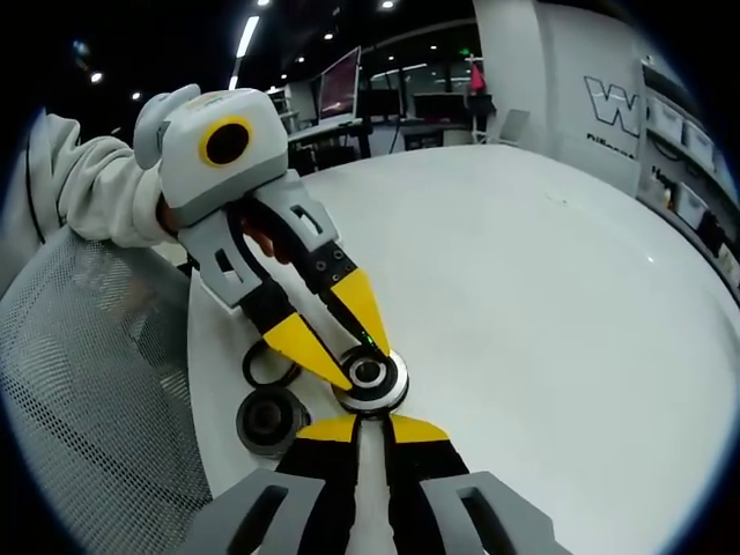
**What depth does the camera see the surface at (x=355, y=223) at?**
29.7 centimeters

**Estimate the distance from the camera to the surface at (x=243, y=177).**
9.8 centimeters

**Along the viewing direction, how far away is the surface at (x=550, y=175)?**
47.4 centimeters

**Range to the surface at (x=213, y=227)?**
10.9 centimeters

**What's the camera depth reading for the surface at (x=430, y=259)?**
22.5 centimeters

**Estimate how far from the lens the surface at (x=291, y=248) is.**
13.3 centimeters

